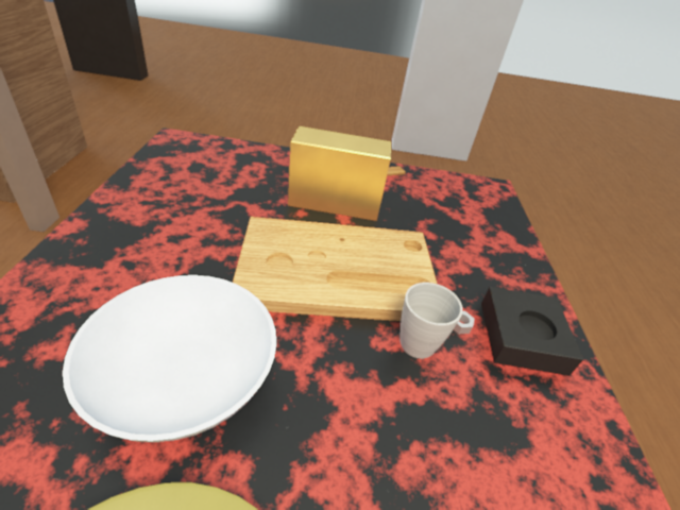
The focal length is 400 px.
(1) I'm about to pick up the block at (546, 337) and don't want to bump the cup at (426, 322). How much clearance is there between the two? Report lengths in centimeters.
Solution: 5 centimetres
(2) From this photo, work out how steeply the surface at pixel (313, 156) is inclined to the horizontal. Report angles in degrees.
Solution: 90 degrees
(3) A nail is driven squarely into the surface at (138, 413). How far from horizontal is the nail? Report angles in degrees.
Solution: 58 degrees
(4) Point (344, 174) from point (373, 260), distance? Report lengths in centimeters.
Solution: 11 centimetres
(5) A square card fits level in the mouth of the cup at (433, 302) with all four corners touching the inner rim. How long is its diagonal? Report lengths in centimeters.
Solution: 4 centimetres
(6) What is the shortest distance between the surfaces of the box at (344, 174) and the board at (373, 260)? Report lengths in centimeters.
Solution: 4 centimetres
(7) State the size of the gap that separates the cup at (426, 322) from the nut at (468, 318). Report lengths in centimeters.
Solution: 2 centimetres
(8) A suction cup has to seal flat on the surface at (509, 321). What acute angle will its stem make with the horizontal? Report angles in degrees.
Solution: 90 degrees
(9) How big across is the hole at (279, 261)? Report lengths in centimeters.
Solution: 3 centimetres
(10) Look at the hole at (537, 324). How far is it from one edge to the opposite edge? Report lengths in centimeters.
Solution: 3 centimetres
